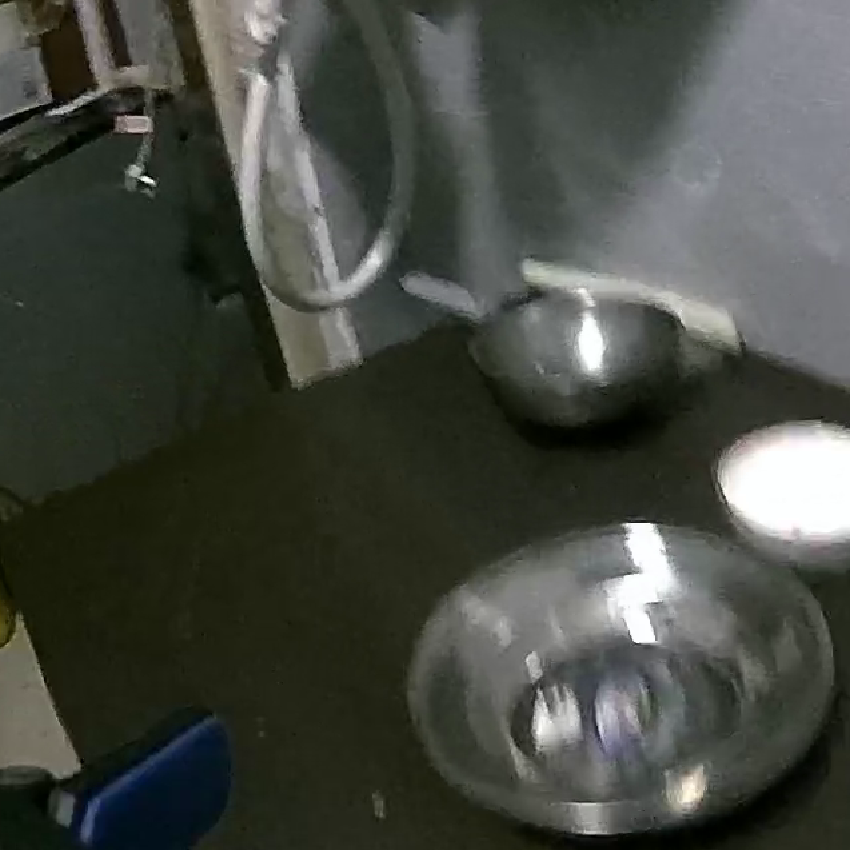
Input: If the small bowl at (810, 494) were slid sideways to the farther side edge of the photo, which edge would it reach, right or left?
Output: left
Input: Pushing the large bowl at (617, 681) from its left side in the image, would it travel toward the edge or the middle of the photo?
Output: the edge
